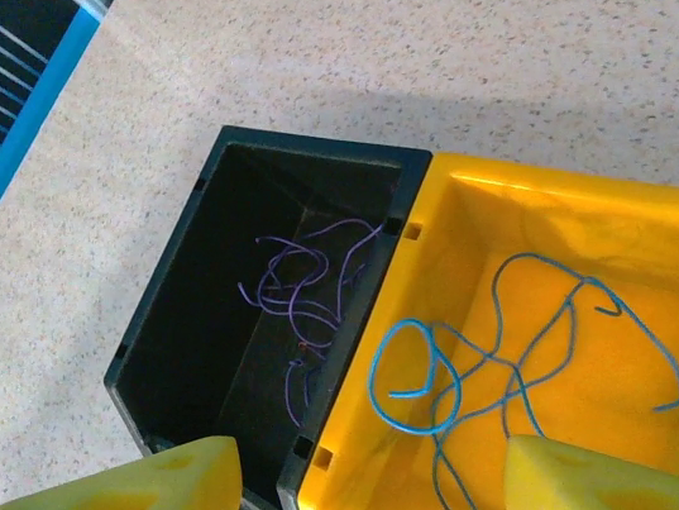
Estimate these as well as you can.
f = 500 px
The yellow bin located at 463,201 sits 201 mm from the camera.
The spot at 582,44 sits 272 mm from the camera.
The spot at 579,37 sits 275 mm from the camera.
The black bin located at 166,335 sits 249 mm from the camera.
